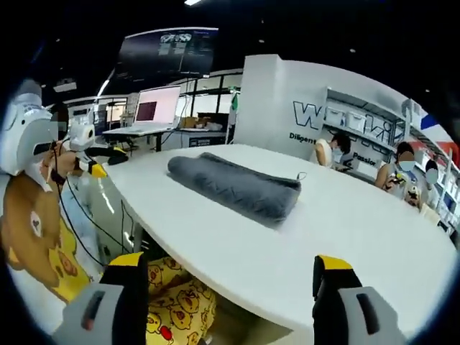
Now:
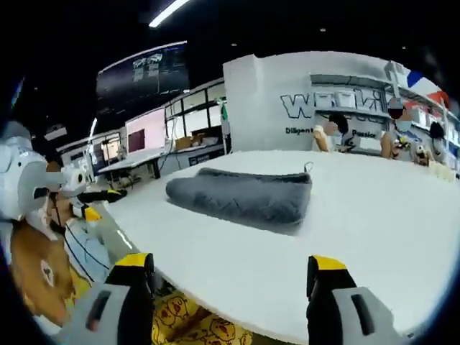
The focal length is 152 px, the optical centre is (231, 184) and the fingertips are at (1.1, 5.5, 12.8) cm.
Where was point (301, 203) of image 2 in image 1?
[287, 204]
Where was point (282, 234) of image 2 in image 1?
[266, 227]
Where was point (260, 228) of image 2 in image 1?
[248, 217]
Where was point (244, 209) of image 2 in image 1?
[239, 198]
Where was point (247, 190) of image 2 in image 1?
[244, 182]
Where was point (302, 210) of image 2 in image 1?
[287, 211]
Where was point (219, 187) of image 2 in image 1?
[219, 174]
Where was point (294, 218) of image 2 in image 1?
[278, 216]
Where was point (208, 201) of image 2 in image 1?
[207, 183]
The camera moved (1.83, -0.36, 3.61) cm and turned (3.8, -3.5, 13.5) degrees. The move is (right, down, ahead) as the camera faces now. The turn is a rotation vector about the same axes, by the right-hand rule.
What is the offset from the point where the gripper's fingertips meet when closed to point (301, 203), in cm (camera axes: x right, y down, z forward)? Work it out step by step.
Match in image 1: (287, 204)
Lens distortion: small
With the camera's turn undone = (287, 204) rotated by (-3.8, 3.5, -13.5) degrees = (303, 200)
Shift in y = 200 - 203 = -3 px, too small to triangulate
Estimated depth ≈ 24.0 cm
Right of the camera ≈ 12.0 cm
Down from the camera ≈ 3.1 cm
Offset = (right, down, depth) - fingertips = (12.0, 3.1, 24.0) - (1.1, 5.5, 12.8) = (10.9, -2.4, 11.2) cm
Is that point where the fingertips would close? no
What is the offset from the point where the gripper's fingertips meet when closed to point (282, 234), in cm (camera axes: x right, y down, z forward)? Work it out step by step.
Match in image 1: (266, 227)
Lens distortion: small
With the camera's turn undone = (266, 227) rotated by (-3.8, 3.5, -13.5) degrees = (287, 228)
Shift in y = 228 - 234 = -6 px, too small to triangulate
Estimated depth ≈ 23.5 cm
Right of the camera ≈ 8.5 cm
Down from the camera ≈ 8.4 cm
Offset = (right, down, depth) - fingertips = (8.5, 8.4, 23.5) - (1.1, 5.5, 12.8) = (7.4, 2.9, 10.7) cm
Is that point where the fingertips would close? no
